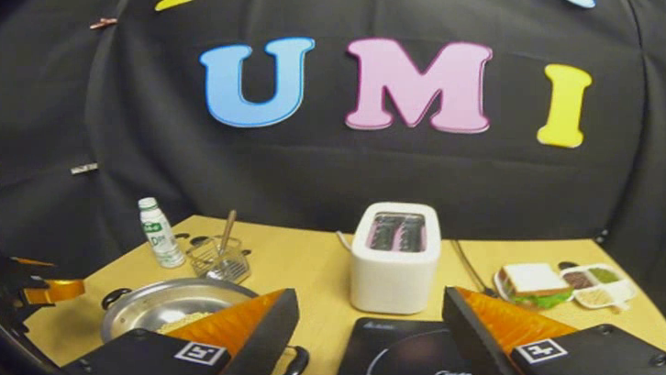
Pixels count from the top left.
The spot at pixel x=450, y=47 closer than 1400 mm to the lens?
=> yep
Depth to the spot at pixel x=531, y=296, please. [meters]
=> 0.327 m
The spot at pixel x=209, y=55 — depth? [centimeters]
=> 68.4 cm
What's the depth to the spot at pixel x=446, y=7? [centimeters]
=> 50.8 cm
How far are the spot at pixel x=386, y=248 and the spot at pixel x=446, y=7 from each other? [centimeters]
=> 66.8 cm
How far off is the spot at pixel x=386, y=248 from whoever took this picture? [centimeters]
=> 37.2 cm
